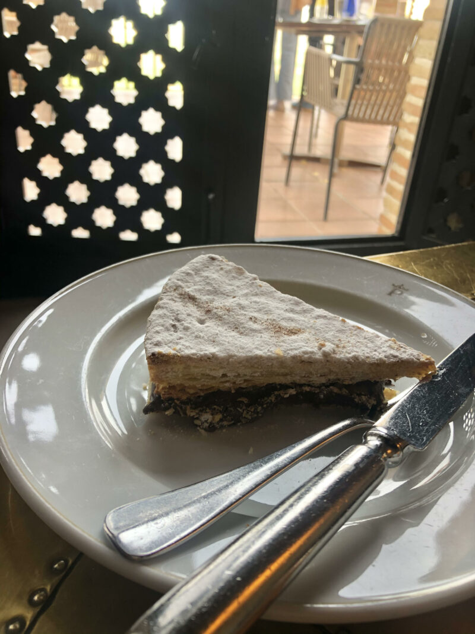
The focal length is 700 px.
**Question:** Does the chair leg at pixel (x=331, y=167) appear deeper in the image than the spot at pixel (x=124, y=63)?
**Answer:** Yes.

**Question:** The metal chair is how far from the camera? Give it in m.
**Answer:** 3.05

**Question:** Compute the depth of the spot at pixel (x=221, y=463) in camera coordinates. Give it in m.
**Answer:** 1.10

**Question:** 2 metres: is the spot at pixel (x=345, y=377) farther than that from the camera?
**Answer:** No.

